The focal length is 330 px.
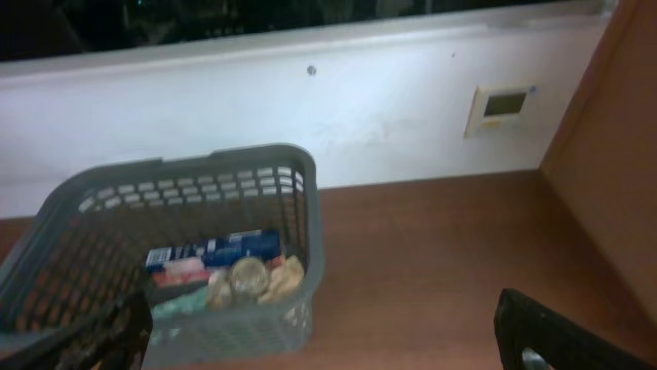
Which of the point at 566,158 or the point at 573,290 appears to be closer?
the point at 573,290

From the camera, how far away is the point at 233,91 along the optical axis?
676mm

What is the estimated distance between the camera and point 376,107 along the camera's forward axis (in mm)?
718

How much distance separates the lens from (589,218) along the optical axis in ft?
2.365

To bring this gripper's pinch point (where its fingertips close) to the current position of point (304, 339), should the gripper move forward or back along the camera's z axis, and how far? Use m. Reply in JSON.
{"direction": "forward", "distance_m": 0.488}

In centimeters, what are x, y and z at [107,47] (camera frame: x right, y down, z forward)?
(-41.8, -26.0, 63.1)

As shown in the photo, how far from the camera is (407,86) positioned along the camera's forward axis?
0.687 metres

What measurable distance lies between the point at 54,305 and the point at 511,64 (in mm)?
895

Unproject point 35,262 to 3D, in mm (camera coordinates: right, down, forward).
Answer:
(-409, 111, 465)

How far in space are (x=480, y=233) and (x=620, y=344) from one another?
0.290 metres

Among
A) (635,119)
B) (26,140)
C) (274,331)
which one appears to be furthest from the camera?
(26,140)

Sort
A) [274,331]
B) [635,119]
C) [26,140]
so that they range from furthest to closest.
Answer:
[26,140] → [635,119] → [274,331]

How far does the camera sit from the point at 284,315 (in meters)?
0.397

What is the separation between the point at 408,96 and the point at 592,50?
36.6 cm

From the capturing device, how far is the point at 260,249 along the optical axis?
644mm

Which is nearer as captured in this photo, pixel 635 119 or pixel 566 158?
pixel 635 119

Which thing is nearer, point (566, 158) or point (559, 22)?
point (559, 22)

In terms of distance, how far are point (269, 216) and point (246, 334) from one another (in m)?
0.259

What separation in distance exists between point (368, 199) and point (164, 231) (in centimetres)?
46.9

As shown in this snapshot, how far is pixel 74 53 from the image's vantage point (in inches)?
25.12

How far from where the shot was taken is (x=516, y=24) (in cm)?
61.2

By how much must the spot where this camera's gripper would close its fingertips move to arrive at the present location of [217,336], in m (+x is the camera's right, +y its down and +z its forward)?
(-0.150, 0.176, 0.363)

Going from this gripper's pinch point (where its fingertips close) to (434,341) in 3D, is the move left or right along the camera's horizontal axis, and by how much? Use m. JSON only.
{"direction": "right", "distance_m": 0.197}

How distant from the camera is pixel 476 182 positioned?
859 millimetres

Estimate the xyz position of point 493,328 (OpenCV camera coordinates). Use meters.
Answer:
(0.045, 0.039, 0.088)

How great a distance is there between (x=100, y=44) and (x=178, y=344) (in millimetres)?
562

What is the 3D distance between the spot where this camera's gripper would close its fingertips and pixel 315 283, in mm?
313
